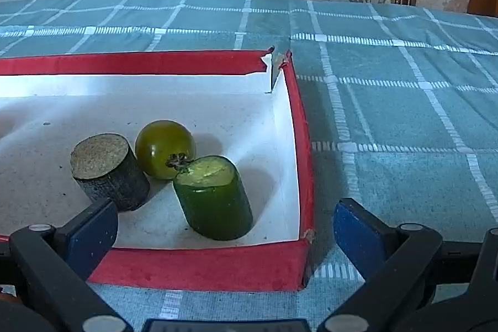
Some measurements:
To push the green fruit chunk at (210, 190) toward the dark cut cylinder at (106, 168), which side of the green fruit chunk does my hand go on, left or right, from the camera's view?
right
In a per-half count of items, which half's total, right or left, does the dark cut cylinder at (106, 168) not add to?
right
